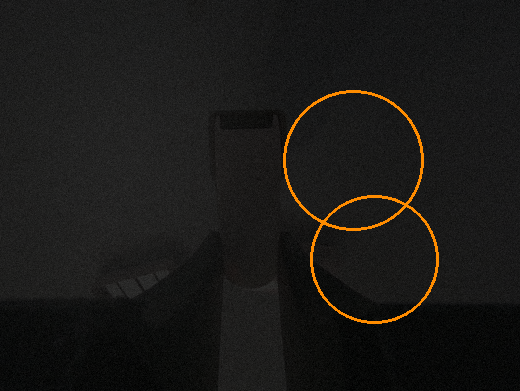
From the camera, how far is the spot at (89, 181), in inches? Estimated at 7.6 in.
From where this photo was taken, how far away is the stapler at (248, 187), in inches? About 4.9 in.
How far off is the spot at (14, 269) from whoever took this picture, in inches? 8.9 in or so.
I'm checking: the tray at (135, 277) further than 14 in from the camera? No.
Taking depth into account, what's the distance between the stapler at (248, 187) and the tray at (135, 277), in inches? Approximately 5.0 in.
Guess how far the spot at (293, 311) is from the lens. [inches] 3.3 in, roughly.
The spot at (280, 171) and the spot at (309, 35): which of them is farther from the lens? The farther one is the spot at (309, 35).
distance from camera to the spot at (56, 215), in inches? 8.0 in or so.
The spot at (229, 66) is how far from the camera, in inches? 6.5 in from the camera.
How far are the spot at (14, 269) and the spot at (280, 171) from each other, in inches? It's about 8.1 in.
